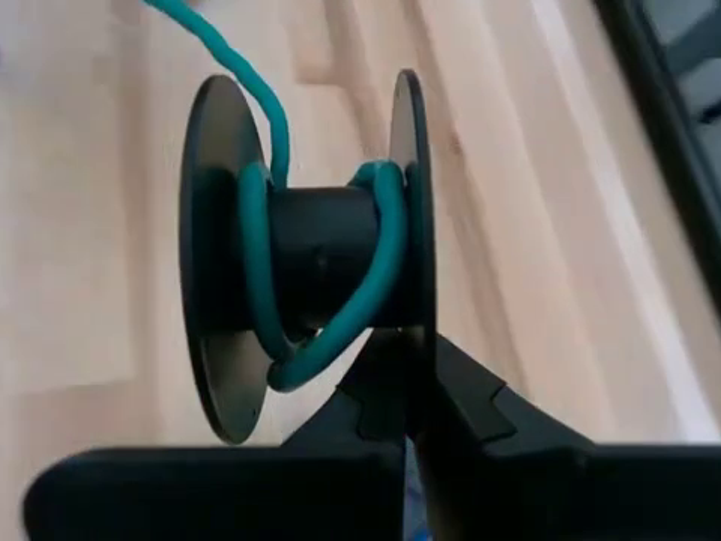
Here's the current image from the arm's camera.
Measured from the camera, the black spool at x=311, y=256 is 9.6 cm away.
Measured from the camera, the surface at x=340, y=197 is 10.1 cm away.
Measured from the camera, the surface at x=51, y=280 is 19.3 cm away.
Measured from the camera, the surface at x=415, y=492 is 19.4 cm away.
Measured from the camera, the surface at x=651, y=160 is 31.9 cm away.
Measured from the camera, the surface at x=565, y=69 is 32.0 cm away.
